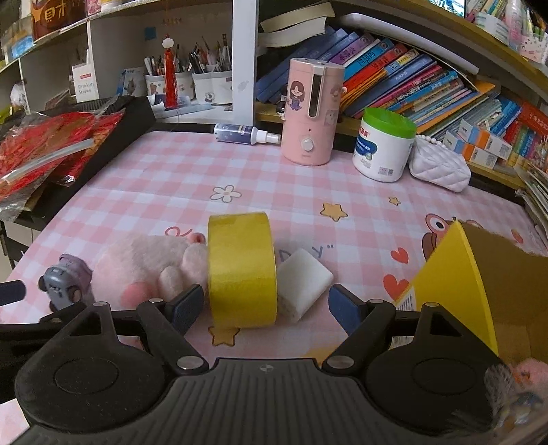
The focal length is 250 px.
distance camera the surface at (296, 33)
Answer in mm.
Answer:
Depth: 362 mm.
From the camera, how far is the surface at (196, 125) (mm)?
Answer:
Close to 526 mm.
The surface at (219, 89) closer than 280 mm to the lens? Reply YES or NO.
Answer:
NO
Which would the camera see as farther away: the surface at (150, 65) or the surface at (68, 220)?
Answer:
The surface at (150, 65) sits farther back.
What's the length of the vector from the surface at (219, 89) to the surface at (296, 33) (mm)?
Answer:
My estimate is 275 mm.
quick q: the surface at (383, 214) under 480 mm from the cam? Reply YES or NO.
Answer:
YES
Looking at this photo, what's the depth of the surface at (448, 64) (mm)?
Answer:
The depth is 349 mm.
